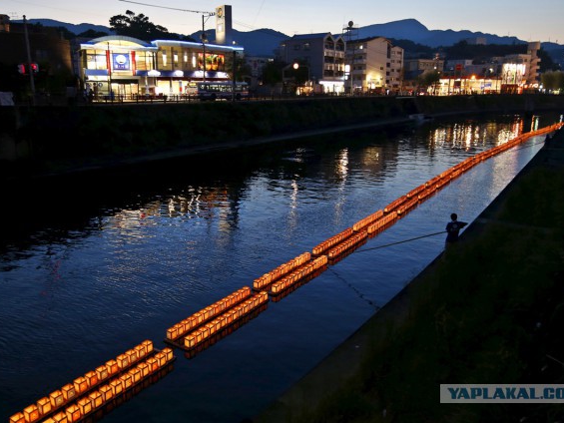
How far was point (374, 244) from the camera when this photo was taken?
27.8 meters

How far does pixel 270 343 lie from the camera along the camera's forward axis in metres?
17.3

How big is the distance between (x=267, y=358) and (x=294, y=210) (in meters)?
20.0

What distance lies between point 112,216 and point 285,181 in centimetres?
1836

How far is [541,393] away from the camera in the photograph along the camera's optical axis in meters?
11.8

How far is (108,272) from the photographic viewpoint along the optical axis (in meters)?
23.9

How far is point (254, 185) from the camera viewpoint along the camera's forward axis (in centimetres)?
4474

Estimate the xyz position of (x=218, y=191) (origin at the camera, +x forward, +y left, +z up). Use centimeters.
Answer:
(4224, 577, 185)

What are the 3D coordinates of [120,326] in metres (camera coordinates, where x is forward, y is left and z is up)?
(18.54, 6.40, -4.56)

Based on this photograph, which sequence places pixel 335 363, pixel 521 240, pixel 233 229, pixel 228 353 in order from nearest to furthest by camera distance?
pixel 335 363 < pixel 228 353 < pixel 521 240 < pixel 233 229

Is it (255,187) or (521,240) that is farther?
(255,187)

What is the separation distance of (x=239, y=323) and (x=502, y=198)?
2265 cm

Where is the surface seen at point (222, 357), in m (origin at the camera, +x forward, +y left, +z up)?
(16.54, 2.12, -5.18)

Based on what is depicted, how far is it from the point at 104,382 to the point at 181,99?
6321 centimetres

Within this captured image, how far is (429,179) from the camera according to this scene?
156 ft

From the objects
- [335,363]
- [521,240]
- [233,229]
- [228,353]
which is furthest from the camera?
[233,229]

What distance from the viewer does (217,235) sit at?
1164 inches

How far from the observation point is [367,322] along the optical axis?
55.4 feet

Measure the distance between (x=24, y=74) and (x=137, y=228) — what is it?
101 feet

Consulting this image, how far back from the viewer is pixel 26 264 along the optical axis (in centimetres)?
2524

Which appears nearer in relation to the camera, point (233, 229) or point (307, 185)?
point (233, 229)

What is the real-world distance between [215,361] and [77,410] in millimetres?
4599

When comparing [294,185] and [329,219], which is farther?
[294,185]
